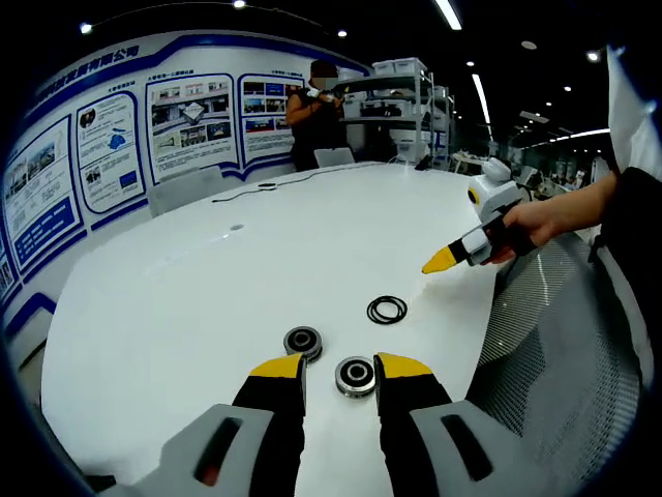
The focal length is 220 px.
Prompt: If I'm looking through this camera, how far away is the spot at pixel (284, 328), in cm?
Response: about 26.2 cm

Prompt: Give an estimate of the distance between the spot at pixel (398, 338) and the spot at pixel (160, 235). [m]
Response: about 0.760 m

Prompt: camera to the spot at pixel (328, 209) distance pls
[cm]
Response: about 65.2 cm

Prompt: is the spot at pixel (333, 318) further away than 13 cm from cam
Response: yes

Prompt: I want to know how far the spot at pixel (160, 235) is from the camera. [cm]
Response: about 56.6 cm

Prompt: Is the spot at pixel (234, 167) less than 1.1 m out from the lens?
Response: no

